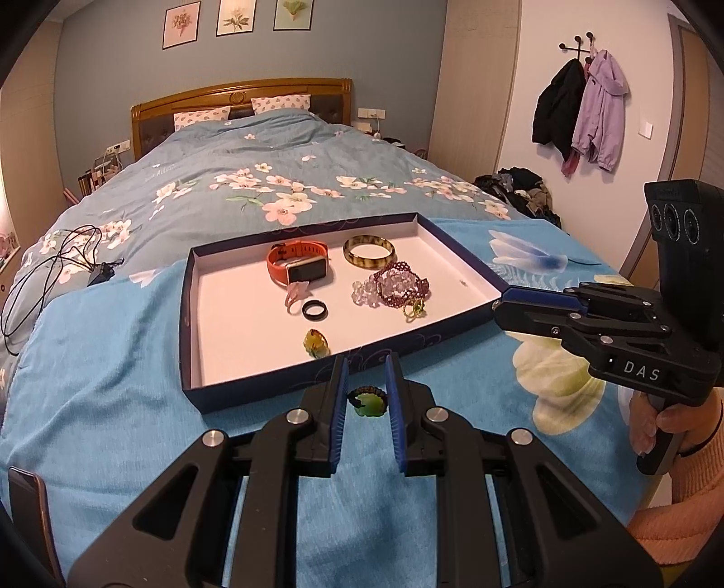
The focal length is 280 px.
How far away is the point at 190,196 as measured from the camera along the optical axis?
0.536 meters

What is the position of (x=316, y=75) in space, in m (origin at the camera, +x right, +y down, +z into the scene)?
(-0.387, -1.721, 1.704)

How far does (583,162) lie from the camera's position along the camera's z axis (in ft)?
3.658

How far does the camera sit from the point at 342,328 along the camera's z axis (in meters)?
0.238

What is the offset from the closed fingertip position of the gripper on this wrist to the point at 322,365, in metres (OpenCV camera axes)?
(-0.028, 0.014, 0.047)

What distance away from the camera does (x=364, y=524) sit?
117 millimetres

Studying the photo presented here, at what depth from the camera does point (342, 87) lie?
1791 millimetres

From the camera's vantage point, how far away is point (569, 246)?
0.430 m

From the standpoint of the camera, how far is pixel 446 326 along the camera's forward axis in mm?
220

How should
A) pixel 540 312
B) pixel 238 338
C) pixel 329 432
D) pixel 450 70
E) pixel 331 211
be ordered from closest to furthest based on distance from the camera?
pixel 329 432
pixel 540 312
pixel 238 338
pixel 331 211
pixel 450 70

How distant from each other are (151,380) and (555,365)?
1.174ft

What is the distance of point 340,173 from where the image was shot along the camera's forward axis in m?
0.914

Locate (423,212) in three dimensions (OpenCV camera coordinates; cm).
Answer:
(14.2, -19.3, 65.5)

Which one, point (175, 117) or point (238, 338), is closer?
point (238, 338)

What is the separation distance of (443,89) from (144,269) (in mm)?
2683

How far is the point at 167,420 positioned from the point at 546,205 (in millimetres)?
1905

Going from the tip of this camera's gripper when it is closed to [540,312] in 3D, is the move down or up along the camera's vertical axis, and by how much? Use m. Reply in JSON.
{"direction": "up", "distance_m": 0.023}

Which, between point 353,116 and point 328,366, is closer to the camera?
point 328,366

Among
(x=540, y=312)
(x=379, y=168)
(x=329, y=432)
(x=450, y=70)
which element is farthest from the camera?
(x=450, y=70)

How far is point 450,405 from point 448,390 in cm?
1.4

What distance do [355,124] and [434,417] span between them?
98.09 inches

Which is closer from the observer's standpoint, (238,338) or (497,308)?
(497,308)

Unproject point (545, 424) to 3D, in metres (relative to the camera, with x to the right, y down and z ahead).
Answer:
(0.144, 0.106, 0.170)

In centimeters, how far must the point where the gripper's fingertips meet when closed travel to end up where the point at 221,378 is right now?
12.5

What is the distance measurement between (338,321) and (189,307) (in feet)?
0.445

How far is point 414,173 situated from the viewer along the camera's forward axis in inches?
39.62

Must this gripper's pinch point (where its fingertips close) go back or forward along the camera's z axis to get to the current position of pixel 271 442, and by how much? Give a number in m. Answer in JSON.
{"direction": "back", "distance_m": 0.064}
